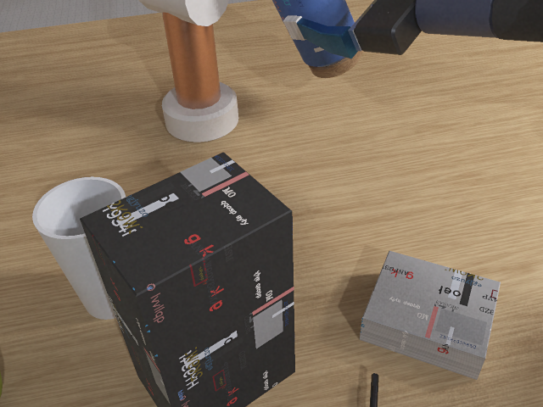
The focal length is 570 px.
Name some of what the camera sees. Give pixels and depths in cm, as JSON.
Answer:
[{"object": "box", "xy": [201, 284], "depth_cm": 29.4}]

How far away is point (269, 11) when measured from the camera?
34.66 inches

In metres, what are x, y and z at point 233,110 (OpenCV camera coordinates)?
(-0.042, -0.103, 0.632)

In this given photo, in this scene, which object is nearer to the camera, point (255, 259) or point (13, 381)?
point (255, 259)

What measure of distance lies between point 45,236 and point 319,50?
12.70 inches

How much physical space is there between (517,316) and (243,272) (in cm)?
25.4

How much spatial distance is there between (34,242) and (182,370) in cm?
27.0

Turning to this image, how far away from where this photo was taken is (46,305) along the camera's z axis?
0.47 m

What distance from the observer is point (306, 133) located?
639 millimetres

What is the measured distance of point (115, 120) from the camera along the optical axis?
673 mm

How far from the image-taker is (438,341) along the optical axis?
0.40 metres

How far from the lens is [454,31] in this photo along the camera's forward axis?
1.465 ft

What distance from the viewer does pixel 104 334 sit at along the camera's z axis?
45.0 centimetres

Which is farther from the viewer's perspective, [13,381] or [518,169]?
[518,169]

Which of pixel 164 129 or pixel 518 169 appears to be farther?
pixel 164 129

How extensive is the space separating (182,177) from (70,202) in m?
0.15

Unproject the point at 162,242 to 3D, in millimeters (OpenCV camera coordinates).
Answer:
(-56, 20, 293)

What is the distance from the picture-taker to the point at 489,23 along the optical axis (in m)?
0.42
